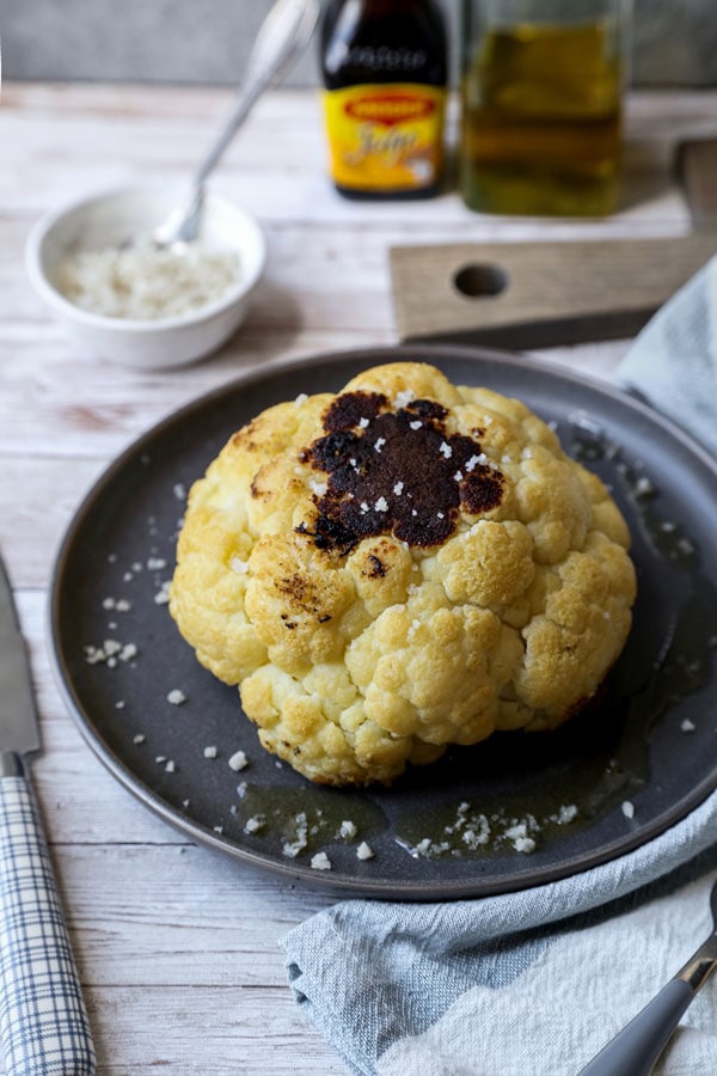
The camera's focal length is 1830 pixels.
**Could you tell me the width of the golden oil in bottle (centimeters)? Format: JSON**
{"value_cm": 7.5}

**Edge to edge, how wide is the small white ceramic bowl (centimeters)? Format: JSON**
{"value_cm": 10.5}

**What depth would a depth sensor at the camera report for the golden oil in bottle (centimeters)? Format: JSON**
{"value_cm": 87.1}

